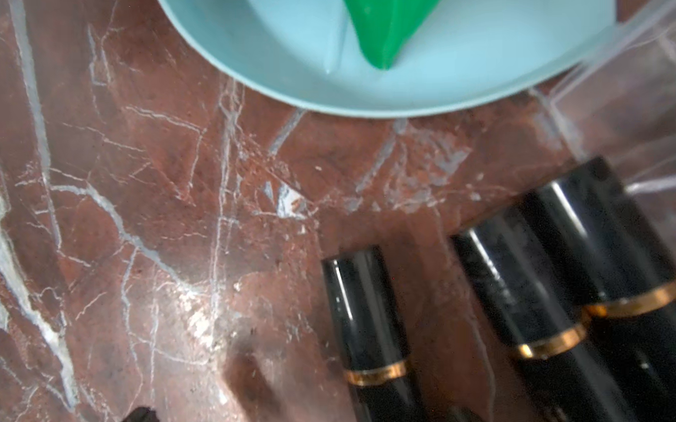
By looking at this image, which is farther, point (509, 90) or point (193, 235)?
point (193, 235)

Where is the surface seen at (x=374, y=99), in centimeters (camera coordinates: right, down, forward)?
(1.0, -3.1, 10.3)

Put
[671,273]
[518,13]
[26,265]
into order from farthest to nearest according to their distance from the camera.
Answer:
[26,265], [518,13], [671,273]

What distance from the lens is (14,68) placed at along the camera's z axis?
132 mm

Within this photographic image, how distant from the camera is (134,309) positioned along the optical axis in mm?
117

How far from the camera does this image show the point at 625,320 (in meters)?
0.081

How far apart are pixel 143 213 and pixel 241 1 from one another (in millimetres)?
78

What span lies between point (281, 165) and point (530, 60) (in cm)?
7.6

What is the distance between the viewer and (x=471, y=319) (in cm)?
10.2

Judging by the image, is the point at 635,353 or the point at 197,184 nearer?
the point at 635,353

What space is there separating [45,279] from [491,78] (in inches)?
6.88

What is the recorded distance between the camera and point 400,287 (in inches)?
4.13

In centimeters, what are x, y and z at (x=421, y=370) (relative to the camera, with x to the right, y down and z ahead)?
(2.4, 4.5, 10.3)

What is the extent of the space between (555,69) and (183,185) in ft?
0.380

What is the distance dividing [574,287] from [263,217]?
0.088 metres

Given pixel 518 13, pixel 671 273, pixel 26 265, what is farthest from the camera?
pixel 26 265

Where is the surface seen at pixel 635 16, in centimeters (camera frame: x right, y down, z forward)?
(7.7, -4.7, 10.1)

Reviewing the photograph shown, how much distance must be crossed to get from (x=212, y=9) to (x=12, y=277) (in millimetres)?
132

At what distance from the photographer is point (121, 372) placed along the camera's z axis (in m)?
0.116

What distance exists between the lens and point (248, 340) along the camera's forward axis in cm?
11.0

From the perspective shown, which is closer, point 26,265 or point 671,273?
point 671,273

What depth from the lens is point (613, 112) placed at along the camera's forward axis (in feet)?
0.326

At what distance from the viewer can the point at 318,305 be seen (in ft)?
0.354
